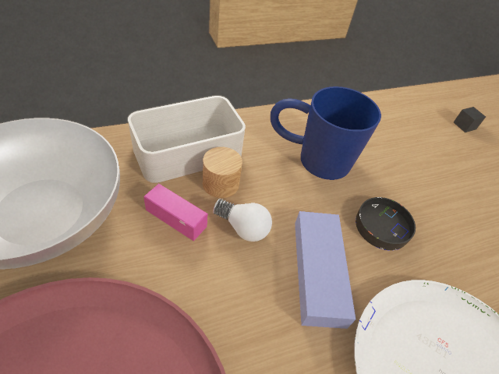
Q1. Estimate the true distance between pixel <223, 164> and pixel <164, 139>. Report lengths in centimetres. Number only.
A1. 10

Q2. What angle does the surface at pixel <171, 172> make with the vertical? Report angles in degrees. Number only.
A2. 0

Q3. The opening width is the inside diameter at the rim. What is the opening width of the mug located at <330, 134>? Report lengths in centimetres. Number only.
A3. 7

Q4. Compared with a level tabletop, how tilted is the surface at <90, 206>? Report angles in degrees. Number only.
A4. 25

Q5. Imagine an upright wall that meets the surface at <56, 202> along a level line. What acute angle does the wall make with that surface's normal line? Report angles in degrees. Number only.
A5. 0

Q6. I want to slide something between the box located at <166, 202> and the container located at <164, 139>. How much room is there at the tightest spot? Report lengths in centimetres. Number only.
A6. 2

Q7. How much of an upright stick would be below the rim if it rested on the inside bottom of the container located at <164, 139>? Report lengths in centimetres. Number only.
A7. 4

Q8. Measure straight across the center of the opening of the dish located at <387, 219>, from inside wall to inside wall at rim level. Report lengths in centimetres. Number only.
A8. 5

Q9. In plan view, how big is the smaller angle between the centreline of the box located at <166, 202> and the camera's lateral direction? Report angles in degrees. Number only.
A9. 33

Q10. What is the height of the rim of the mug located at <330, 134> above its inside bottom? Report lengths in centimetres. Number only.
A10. 7

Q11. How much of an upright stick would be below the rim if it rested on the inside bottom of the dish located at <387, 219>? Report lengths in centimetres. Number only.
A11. 1

